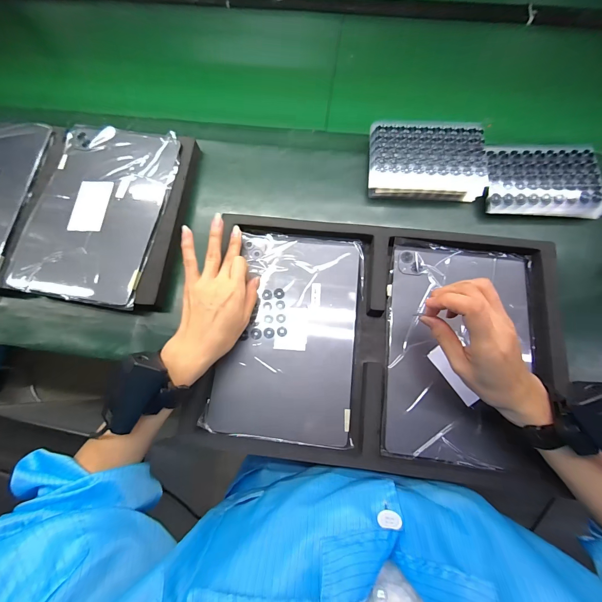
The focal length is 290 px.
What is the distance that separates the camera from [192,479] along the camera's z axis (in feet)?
1.76

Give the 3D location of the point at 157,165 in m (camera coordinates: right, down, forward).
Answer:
(-0.208, -0.196, 0.418)

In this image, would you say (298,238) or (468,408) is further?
(298,238)

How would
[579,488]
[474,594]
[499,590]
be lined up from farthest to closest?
1. [579,488]
2. [499,590]
3. [474,594]

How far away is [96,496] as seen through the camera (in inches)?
10.24

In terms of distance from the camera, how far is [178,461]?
531 mm

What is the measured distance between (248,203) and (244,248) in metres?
0.09

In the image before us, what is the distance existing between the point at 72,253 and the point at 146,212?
11.0cm

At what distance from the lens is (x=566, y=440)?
0.822 ft

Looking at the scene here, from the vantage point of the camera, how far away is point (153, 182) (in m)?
0.41

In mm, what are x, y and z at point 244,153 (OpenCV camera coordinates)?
(-90, -236, 463)

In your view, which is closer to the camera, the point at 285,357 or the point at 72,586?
the point at 72,586

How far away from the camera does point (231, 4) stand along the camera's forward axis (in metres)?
0.57

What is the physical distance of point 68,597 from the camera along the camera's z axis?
0.611 feet

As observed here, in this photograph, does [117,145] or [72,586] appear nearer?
[72,586]

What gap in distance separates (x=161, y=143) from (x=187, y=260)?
22.4cm

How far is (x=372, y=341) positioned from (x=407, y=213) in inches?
7.78

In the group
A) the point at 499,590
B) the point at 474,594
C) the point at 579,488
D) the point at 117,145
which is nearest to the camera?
the point at 474,594

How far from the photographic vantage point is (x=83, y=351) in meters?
0.39

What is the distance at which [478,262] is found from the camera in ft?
1.25

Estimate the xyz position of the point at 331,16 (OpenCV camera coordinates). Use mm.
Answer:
(58, -544, 552)

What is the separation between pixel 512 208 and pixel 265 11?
603mm

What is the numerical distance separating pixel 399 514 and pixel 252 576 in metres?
0.13
